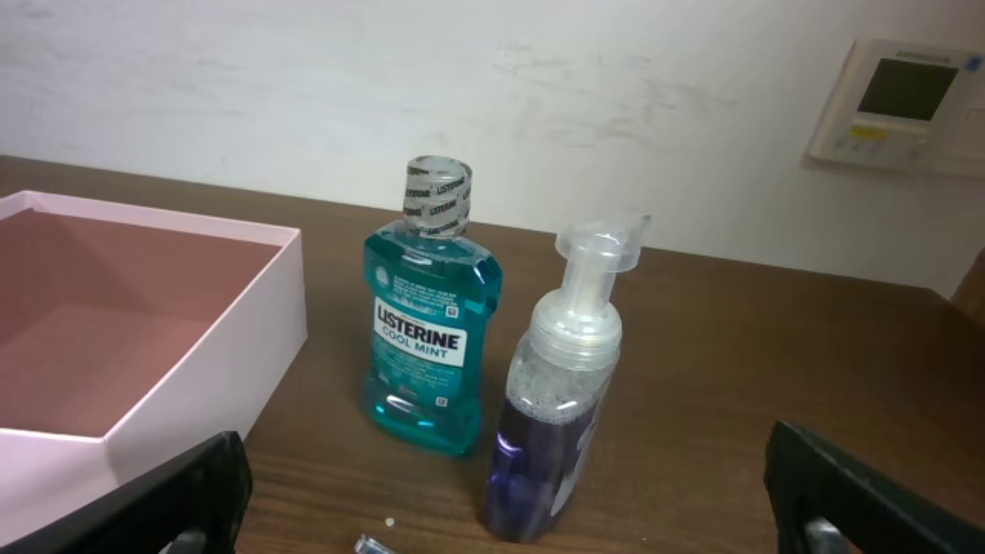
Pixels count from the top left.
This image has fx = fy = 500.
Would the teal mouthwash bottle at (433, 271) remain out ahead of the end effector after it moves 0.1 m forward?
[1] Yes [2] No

1

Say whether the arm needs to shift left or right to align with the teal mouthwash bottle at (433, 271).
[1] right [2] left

2

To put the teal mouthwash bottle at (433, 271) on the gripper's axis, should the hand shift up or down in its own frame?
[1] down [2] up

1

